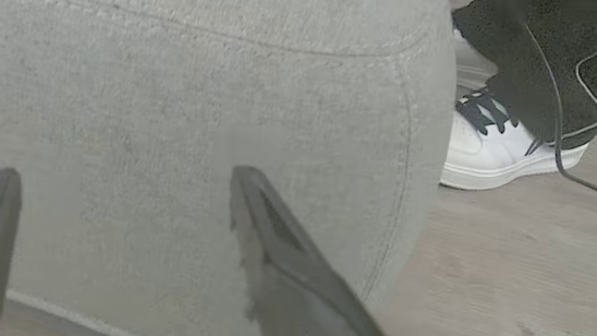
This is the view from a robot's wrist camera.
Measured from the camera, pixel (212,114) is 24.1 centimetres away.
Pixel (458,203) sits 74.0 centimetres from the camera.
The depth at pixel (515,226) is 73.5 centimetres.
Pixel (575,31) has a depth from the camera of 69.2 centimetres.
From the camera's viewpoint, the farther of pixel (478,180) and pixel (150,168) is pixel (478,180).
The distance from the camera to pixel (528,266) is 69.0 centimetres.
Pixel (212,114) and pixel (528,266) sit about 54.6 centimetres from each other.
The segment joining pixel (458,203) and pixel (478,180) has a length of 4.2 centimetres.
